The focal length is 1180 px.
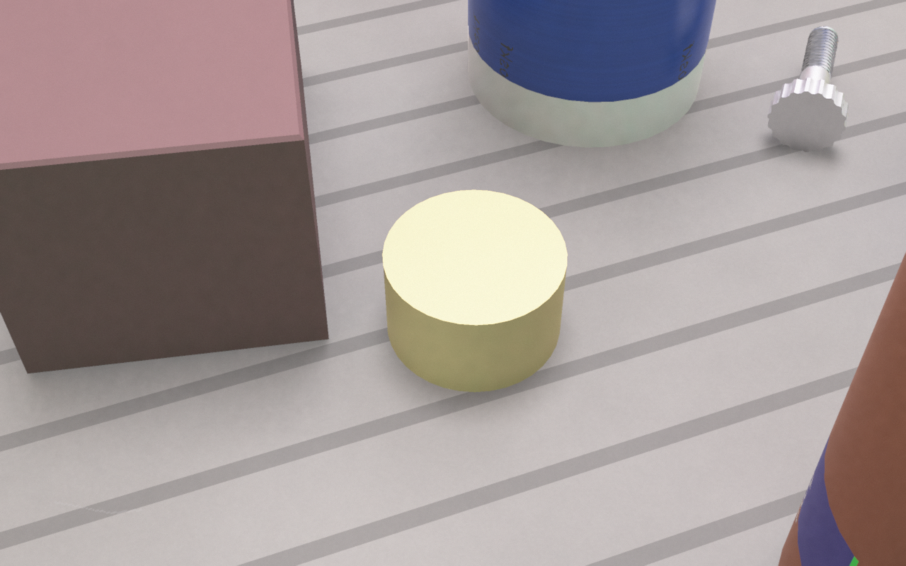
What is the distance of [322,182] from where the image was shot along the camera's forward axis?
29.6cm

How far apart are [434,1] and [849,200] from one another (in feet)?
0.435

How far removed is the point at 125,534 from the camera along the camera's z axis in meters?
0.230

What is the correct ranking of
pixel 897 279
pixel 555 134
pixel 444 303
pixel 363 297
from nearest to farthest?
pixel 897 279
pixel 444 303
pixel 363 297
pixel 555 134

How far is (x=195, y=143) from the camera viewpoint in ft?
0.709

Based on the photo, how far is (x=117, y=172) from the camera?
0.217 metres

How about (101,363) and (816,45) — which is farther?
(816,45)

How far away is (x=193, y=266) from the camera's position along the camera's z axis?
0.238 metres

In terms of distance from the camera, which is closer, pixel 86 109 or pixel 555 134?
pixel 86 109

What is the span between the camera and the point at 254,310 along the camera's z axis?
9.87 inches

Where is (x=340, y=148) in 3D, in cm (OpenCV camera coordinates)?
(-2.9, -3.4, 30.4)

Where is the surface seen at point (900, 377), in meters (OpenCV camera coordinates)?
(0.059, 0.012, 0.156)

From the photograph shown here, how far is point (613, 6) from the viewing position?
0.272m

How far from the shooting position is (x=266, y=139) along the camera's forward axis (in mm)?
217

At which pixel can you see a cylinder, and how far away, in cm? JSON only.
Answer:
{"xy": [474, 289], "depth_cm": 24.2}

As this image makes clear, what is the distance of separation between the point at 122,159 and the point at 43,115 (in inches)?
0.78

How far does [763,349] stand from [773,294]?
0.017m

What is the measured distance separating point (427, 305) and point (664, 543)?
0.066 metres
